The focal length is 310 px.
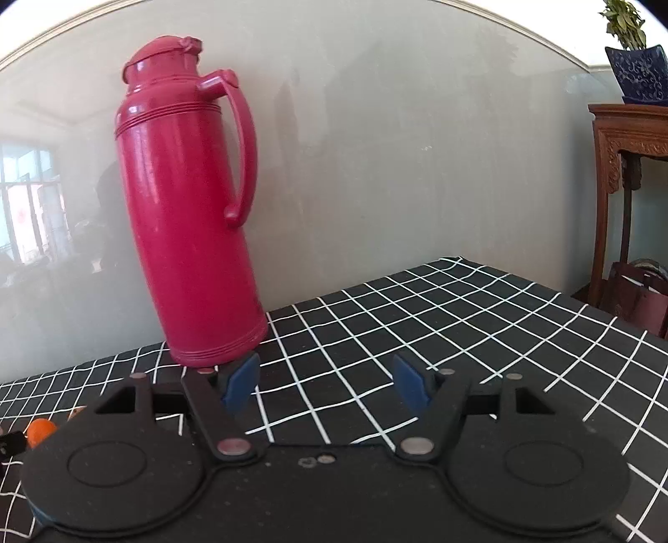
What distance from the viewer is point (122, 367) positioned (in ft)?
1.09

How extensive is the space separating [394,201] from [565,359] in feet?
1.15

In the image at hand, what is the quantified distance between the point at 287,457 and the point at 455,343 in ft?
0.90

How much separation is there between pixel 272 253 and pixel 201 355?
182 millimetres

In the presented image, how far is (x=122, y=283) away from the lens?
37.5 centimetres

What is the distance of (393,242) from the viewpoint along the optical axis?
1.634 feet

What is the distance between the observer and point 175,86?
23.9cm

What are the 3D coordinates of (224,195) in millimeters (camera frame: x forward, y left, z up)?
(300, 106, 91)

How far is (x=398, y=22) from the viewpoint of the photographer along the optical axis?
39.2cm

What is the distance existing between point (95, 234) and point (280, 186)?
0.28m

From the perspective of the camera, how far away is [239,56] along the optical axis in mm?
342

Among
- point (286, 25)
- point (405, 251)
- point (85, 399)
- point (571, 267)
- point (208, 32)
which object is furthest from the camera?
point (571, 267)

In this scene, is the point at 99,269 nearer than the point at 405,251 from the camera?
Yes

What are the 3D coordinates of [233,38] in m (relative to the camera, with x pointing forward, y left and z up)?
(0.329, 0.136, 0.354)

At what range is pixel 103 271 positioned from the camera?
0.36 metres

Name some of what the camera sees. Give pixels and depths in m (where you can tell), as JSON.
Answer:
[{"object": "carved wooden stand", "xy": [626, 167]}, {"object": "potted plant", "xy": [634, 63]}, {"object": "whole red thermos flask", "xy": [188, 209], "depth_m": 0.280}]

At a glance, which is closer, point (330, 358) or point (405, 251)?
point (330, 358)

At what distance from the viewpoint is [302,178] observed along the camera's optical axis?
1.393 feet
